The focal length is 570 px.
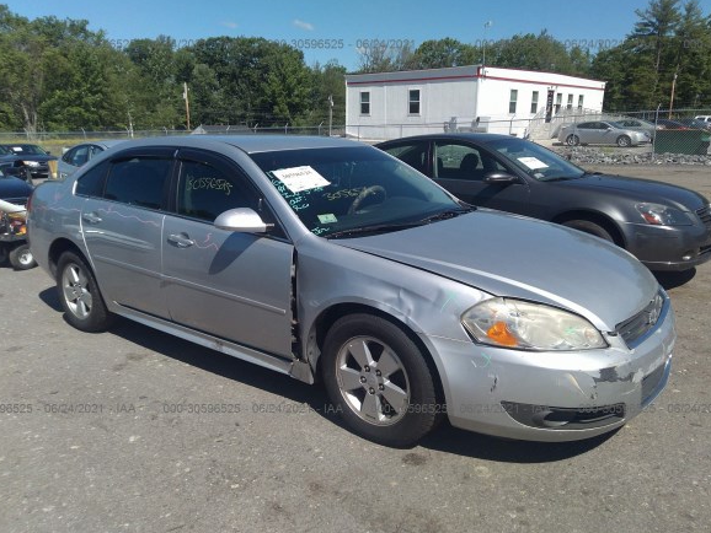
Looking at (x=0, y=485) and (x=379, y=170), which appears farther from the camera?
(x=379, y=170)

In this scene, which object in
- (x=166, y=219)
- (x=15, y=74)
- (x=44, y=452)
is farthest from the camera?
(x=15, y=74)

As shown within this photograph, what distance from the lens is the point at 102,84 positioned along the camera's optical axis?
57.1 m

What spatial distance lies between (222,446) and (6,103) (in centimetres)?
6398

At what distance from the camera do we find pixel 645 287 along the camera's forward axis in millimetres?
3221

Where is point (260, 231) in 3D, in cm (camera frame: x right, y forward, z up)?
(-56, 339, 21)

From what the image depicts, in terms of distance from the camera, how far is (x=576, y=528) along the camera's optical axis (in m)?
2.49

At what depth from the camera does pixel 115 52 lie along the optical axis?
235ft

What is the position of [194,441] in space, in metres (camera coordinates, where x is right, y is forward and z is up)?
(-0.91, 3.29, -1.00)

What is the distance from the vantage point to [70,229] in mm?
4824

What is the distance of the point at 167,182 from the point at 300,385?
1736 mm

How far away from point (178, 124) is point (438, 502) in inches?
2700

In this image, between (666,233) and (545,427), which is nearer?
(545,427)

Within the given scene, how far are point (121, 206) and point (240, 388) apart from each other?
172 centimetres

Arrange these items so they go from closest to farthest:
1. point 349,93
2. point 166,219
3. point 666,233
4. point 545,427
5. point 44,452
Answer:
point 545,427 → point 44,452 → point 166,219 → point 666,233 → point 349,93

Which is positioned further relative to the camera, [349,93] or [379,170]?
[349,93]

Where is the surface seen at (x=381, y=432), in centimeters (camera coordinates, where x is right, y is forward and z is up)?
(14, 313, -91)

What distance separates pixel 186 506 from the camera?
8.93ft

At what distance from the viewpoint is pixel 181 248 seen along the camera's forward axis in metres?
3.88

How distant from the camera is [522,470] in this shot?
293cm

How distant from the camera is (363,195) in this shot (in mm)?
3839

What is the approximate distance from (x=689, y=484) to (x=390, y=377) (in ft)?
5.02

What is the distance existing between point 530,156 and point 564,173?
0.42m
